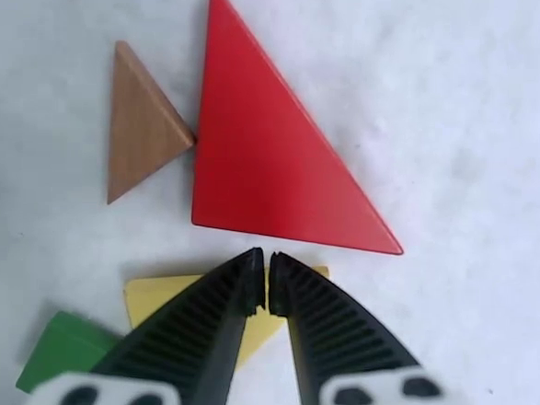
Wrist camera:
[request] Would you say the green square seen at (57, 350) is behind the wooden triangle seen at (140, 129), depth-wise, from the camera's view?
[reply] Yes
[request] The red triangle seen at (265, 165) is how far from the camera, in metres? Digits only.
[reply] 0.119
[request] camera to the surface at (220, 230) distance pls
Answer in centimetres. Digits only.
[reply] 13.4
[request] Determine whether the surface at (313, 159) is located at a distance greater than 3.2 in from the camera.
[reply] Yes
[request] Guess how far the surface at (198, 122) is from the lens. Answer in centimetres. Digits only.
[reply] 12.3
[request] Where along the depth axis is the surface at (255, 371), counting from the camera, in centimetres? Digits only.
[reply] 15.2
